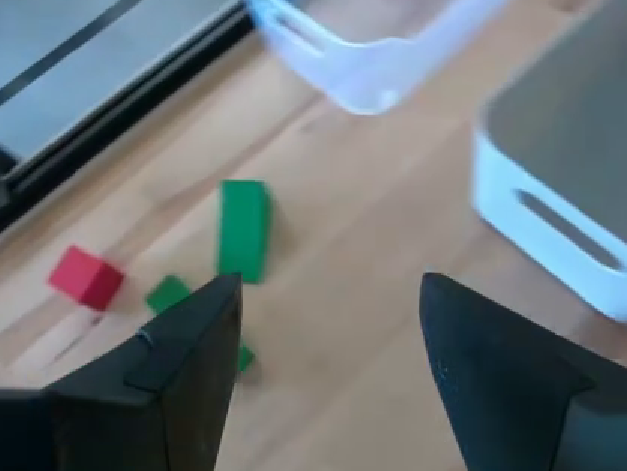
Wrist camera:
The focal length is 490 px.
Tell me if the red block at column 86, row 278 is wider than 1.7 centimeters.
Yes
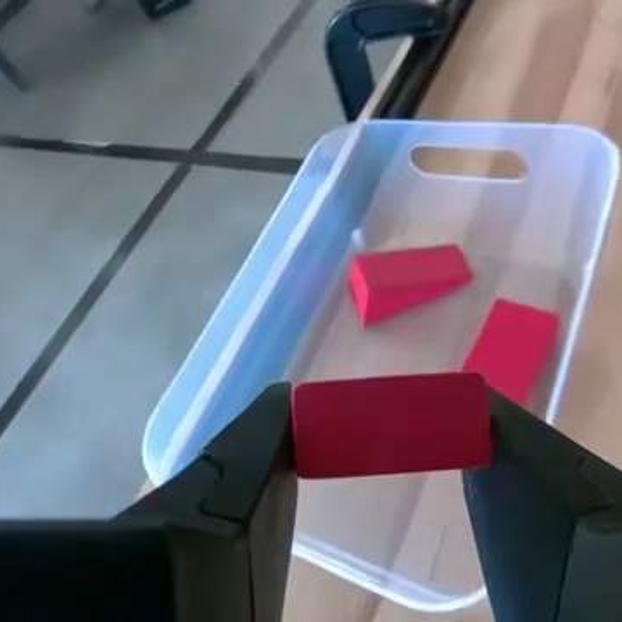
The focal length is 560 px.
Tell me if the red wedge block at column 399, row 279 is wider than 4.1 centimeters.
No
